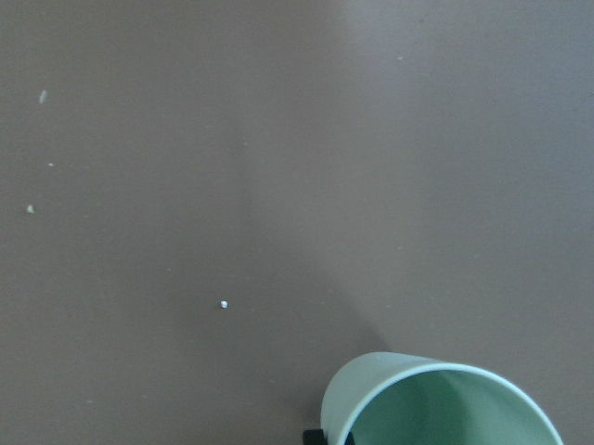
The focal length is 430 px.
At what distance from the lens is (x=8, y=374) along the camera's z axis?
23.0 cm

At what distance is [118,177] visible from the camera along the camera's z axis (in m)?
0.23

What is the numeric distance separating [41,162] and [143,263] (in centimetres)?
7.9

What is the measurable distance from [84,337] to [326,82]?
0.624 ft

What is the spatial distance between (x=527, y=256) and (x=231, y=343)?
0.546ft

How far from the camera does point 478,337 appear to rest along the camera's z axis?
9.08 inches

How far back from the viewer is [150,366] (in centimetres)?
23.1

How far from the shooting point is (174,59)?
0.771 feet

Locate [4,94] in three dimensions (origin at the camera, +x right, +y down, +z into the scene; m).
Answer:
(-0.159, -0.071, 0.232)

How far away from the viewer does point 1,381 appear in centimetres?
22.9

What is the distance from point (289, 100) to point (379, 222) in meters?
0.08

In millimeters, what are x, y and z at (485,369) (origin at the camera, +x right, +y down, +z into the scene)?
(100, 77, 230)

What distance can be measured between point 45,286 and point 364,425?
0.18 meters

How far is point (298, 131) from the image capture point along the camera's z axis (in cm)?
23.5

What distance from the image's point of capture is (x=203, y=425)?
228mm

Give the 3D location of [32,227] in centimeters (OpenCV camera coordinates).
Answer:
(-14.4, 0.1, 23.4)

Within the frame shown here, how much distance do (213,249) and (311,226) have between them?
0.178 ft

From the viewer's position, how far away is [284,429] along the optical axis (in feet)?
0.74
